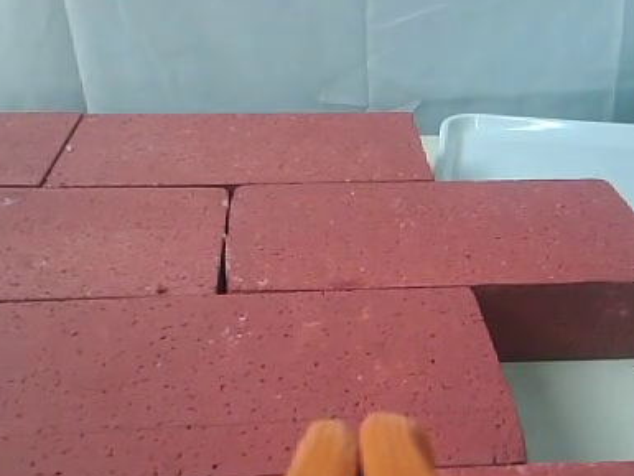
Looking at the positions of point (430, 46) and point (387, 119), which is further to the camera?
point (430, 46)

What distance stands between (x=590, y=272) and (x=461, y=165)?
25.3 centimetres

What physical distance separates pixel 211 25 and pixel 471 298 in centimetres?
41.0

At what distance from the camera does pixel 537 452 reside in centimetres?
37.1

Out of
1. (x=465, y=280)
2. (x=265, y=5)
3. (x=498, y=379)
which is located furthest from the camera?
(x=265, y=5)

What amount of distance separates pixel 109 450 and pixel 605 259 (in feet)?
0.872

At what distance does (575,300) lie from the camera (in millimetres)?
407

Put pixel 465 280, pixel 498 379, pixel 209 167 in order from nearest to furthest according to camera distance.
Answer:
pixel 498 379
pixel 465 280
pixel 209 167

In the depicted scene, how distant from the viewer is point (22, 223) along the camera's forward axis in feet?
1.496

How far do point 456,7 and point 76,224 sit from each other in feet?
1.310

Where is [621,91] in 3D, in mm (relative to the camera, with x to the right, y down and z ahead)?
(280, -135, 739)

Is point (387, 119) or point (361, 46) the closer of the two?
point (387, 119)

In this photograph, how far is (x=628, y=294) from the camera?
407 mm

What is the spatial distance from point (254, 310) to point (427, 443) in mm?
114

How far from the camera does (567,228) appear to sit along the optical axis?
1.477 feet

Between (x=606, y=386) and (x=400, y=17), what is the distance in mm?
402

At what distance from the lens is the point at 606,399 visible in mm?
403

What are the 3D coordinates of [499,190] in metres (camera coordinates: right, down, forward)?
(0.111, -0.029, 0.489)

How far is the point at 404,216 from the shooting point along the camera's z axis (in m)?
0.458

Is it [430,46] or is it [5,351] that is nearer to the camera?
[5,351]

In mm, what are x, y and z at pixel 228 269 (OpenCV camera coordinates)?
(-45, 16, 413)

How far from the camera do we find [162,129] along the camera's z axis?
22.54 inches

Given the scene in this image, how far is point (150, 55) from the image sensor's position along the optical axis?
712 mm
